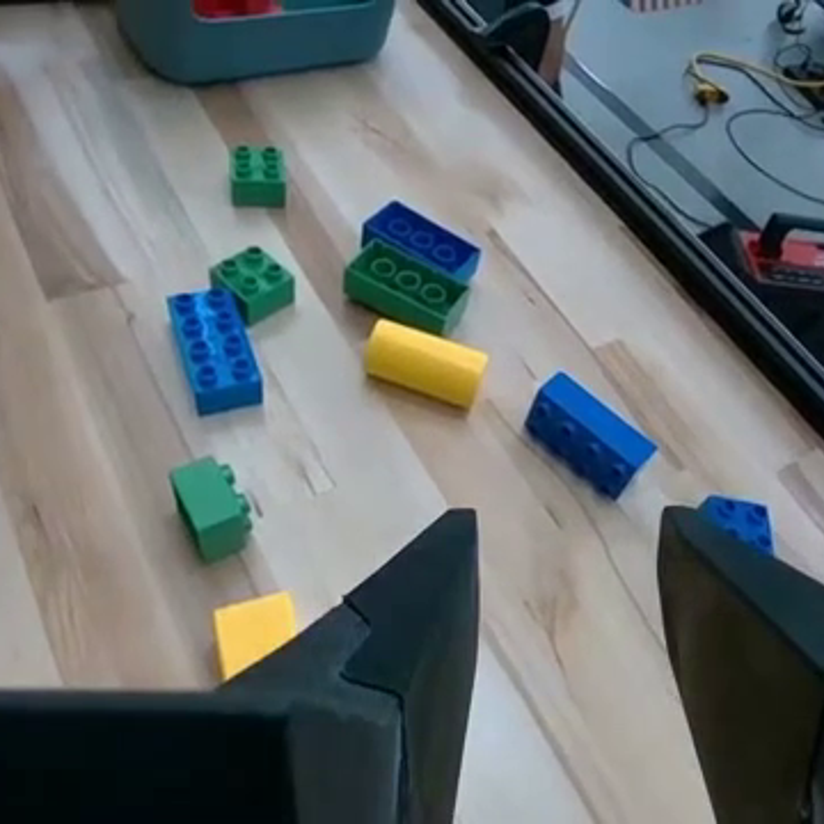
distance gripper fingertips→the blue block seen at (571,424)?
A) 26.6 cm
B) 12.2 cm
A
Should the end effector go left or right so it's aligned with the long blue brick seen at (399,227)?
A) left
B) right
A
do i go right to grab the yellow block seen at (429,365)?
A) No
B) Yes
A
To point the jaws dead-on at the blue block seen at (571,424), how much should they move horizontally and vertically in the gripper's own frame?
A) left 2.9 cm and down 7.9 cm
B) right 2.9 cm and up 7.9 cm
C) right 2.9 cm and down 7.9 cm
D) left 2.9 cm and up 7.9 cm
C
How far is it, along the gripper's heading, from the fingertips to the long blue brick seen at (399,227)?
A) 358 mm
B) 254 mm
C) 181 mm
A
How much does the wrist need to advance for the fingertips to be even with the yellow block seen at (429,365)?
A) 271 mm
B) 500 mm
A
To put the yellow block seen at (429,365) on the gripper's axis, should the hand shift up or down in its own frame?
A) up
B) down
B
